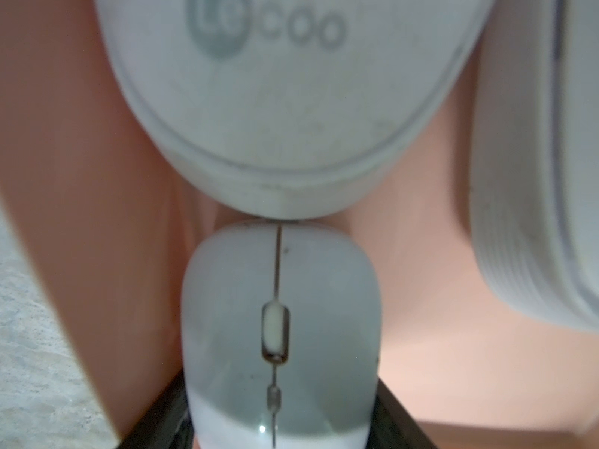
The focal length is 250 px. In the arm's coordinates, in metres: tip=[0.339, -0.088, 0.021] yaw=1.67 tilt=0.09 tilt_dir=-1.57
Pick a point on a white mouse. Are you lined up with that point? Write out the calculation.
White mouse: pixel (317, 335)
Going straight down, the gripper lands at: (278, 345)
Offset right in the picture ~ 0.012 m
Offset up in the picture ~ 0.039 m
Picture right, in the arm's axes = (cos(yaw), sin(yaw)) = (cos(1.67), sin(1.67)) = (-0.099, 0.995)
Picture up, in the arm's axes = (-sin(yaw), cos(yaw)) = (-0.995, -0.099)
Move = offset right * picture right + offset up * picture up = 0.012 * (-0.099, 0.995) + 0.039 * (-0.995, -0.099) = (-0.040, 0.008) m
Goal = tip + move = (0.339, -0.088) + (-0.040, 0.008) = (0.299, -0.080) m
Length of the move = sqrt((-0.040)**2 + 0.008**2) = 0.041 m
Lined up (within 0.02 m)? 0.041 >= 0.02, so no
